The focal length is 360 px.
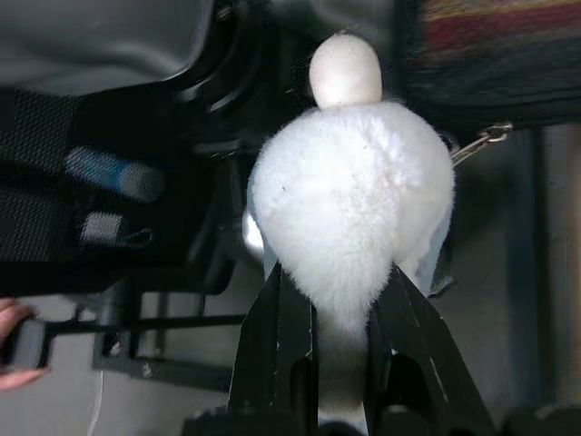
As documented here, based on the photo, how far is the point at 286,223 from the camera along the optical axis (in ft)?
0.250

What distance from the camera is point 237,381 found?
6.0cm

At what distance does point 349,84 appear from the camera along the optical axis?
0.282 ft

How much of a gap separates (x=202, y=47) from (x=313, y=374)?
18.2cm

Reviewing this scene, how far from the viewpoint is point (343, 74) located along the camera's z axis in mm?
87

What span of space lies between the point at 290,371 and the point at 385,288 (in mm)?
25

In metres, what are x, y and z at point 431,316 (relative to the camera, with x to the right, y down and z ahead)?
(0.029, 0.020, 0.072)

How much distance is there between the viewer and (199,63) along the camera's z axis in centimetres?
19.6

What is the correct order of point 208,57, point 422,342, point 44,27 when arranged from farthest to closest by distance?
point 208,57 → point 44,27 → point 422,342

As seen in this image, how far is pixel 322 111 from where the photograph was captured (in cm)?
8.6

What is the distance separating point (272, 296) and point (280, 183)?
2.4cm

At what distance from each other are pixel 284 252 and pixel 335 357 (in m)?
0.024

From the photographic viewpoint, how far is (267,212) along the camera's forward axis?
3.12 inches

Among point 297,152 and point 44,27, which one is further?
point 44,27

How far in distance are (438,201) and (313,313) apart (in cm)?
4.0

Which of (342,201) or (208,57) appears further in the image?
(208,57)

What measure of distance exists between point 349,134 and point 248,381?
53 mm

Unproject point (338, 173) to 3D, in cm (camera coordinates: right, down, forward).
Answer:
(1.1, -0.9, 7.5)

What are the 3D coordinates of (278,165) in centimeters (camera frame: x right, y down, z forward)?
(-0.2, -1.2, 8.0)

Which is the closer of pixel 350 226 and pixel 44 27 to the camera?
pixel 350 226

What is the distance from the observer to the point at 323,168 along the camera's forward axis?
76 millimetres

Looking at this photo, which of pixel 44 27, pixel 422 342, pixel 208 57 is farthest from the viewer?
pixel 208 57

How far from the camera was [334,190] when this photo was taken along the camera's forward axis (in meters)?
0.074
